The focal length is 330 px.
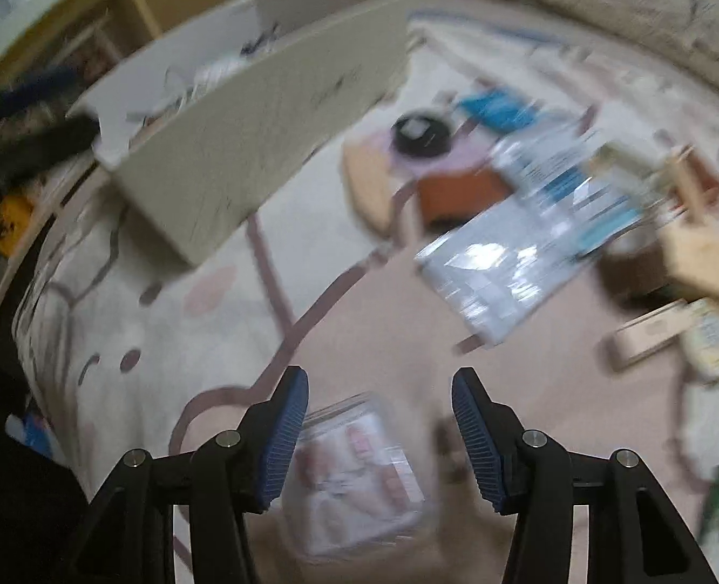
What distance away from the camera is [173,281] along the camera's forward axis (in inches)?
9.20

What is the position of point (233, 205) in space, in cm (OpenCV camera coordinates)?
(-9.3, -6.3, 22.9)

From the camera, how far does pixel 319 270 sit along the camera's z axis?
213 mm

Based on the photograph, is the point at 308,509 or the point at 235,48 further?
the point at 235,48

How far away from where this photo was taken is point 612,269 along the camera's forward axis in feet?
0.527

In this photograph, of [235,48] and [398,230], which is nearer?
[398,230]

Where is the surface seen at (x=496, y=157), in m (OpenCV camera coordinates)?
(0.093, -0.093, 0.204)

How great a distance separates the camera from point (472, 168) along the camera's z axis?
8.78 inches

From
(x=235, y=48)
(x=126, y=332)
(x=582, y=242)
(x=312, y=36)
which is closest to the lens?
(x=582, y=242)

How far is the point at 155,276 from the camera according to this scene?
9.45 inches

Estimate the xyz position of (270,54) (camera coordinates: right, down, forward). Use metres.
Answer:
(-0.061, -0.156, 0.175)

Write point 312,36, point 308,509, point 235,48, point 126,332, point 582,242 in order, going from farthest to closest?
point 235,48 → point 126,332 → point 312,36 → point 582,242 → point 308,509

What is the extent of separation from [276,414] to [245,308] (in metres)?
0.131

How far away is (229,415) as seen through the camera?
178mm

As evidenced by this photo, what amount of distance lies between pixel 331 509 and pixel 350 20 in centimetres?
34.1

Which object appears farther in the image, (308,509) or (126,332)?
(126,332)

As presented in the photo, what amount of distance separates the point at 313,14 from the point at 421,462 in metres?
0.451

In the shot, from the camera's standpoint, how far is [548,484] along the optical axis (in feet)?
0.181

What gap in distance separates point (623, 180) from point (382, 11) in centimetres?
25.1

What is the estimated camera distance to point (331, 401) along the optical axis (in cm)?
17.1

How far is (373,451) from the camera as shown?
0.153 m

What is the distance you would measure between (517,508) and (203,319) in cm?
21.4

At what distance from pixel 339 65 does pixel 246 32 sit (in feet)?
0.882
